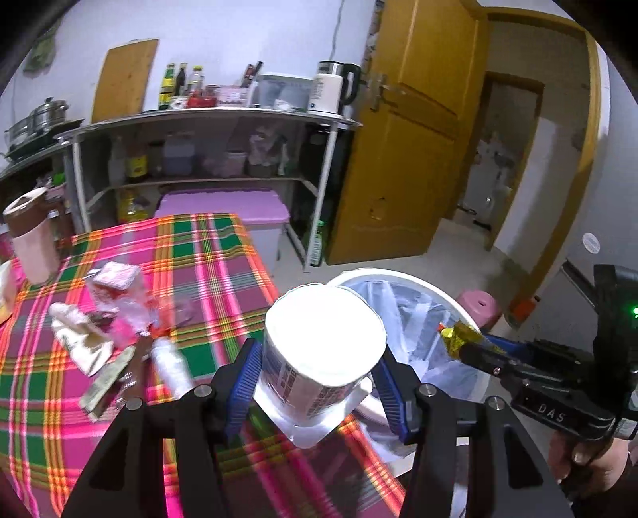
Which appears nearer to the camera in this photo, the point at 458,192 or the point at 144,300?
the point at 144,300

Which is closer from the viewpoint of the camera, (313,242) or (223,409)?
(223,409)

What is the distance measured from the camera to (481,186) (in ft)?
8.556

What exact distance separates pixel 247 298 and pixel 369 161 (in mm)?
948

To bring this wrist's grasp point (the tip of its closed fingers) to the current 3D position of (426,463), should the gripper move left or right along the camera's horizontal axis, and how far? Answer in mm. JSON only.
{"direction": "right", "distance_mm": 28}

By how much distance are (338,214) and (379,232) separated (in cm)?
29.4

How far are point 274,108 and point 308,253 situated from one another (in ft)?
2.202

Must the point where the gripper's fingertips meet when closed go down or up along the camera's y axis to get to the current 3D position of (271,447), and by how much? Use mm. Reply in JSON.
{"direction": "down", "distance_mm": 96}

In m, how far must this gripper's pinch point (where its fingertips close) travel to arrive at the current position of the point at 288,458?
0.107

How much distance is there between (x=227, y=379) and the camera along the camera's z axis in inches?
3.22

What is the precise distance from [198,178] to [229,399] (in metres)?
1.139

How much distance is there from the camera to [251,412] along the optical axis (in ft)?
0.579

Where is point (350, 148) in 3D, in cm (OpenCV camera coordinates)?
(15.1, -57.9, 97.0)

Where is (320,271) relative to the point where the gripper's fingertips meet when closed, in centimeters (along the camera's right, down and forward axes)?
(2.1, -7.2, 110.8)

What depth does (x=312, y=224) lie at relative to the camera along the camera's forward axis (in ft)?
3.446

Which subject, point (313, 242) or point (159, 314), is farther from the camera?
point (313, 242)

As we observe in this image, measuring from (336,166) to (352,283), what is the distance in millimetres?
949

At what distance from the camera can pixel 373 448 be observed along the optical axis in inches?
6.51

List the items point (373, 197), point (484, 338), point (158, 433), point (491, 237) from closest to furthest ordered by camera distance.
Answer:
point (158, 433) → point (484, 338) → point (373, 197) → point (491, 237)

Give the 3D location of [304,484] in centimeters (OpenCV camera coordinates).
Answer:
(-0.9, 15.3, 13.4)

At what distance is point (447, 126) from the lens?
1012 millimetres

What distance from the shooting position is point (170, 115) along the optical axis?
59.2cm

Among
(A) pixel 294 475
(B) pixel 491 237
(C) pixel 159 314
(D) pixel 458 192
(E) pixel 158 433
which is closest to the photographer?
(E) pixel 158 433

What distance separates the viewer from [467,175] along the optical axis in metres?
2.342

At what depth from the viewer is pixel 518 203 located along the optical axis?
1687 mm

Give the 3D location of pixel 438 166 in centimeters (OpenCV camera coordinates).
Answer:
(70.4, -64.8, 118.1)

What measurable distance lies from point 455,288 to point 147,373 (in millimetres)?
1589
